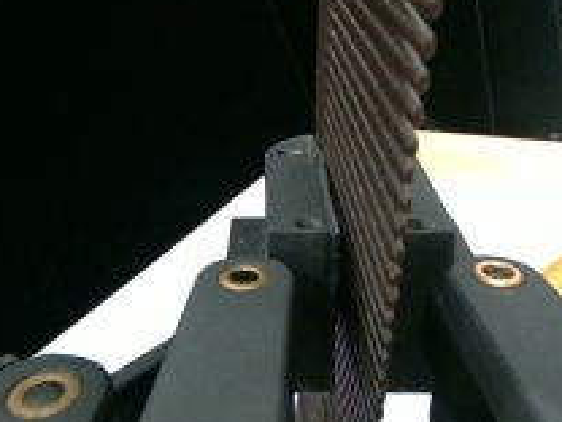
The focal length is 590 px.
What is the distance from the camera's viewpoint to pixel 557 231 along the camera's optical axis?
0.39 meters

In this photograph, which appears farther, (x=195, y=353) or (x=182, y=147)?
(x=182, y=147)

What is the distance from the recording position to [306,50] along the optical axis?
4.786 ft

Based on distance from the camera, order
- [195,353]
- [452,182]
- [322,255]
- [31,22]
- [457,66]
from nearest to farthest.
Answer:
[195,353]
[322,255]
[452,182]
[31,22]
[457,66]

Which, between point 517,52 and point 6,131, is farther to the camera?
point 517,52

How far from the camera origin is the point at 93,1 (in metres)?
1.12

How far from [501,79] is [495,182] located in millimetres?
1129

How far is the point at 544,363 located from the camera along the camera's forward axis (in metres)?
0.06

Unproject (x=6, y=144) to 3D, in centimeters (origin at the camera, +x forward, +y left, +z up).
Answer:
(108.3, 50.2, 12.2)

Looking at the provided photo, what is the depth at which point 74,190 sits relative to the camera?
3.866 ft

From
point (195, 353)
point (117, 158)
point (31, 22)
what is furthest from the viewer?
point (117, 158)

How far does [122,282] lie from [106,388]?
50.05 inches

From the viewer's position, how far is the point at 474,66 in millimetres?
1386

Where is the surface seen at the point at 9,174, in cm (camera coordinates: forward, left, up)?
(109.9, 50.4, 6.8)

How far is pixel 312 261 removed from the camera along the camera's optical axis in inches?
3.48

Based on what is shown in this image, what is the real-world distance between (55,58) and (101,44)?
9.4 centimetres

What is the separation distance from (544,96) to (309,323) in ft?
5.29

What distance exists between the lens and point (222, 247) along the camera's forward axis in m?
0.54

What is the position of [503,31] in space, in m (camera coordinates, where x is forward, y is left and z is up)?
(1.441, -0.557, 0.449)

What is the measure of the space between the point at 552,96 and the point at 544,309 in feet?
5.30

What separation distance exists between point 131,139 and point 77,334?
2.518 feet

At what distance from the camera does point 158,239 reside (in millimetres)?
1315

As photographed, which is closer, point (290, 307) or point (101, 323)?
point (290, 307)
